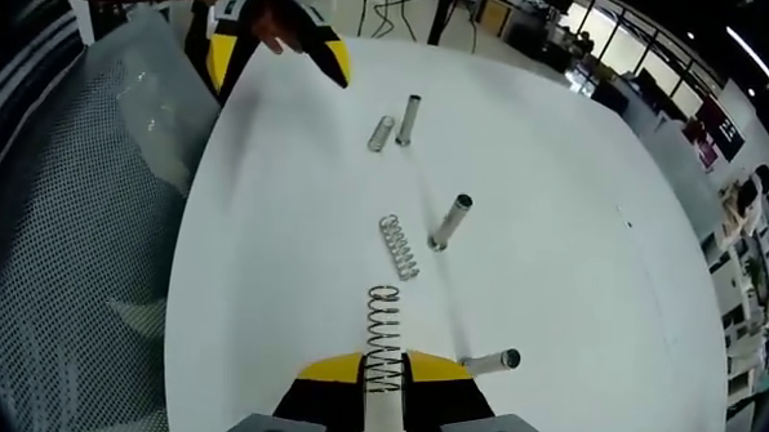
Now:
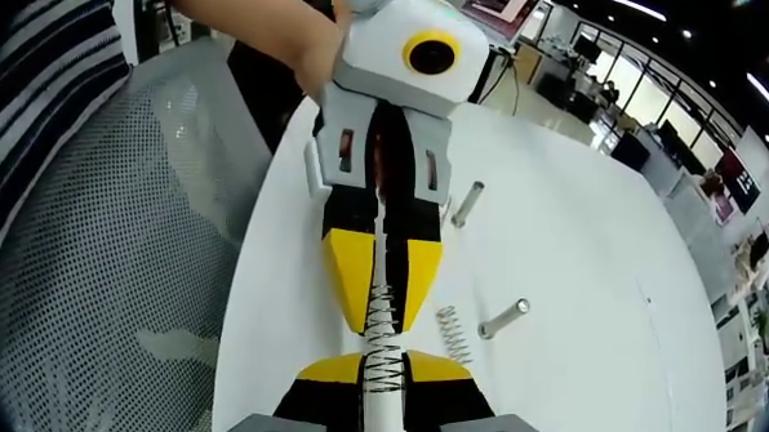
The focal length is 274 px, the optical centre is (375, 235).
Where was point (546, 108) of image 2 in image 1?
[516, 57]
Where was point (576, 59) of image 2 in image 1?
[547, 11]
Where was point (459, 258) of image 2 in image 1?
[405, 173]
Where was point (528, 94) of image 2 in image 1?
[495, 43]
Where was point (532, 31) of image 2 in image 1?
out of view
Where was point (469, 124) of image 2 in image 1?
[420, 61]
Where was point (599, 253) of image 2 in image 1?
[568, 174]
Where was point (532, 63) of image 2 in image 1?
[501, 16]
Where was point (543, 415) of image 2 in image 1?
[518, 336]
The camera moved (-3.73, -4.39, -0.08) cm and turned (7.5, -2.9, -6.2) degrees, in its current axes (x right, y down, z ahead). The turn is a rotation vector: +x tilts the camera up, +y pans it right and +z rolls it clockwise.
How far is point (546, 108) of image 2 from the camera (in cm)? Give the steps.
In image 1: (516, 57)
Lens distortion: too large to triangulate
Depth by eye ≈ 318.2 cm
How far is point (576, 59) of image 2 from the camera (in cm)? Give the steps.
In image 1: (547, 11)
Lens distortion: too large to triangulate
Depth by eye ≈ 286.9 cm
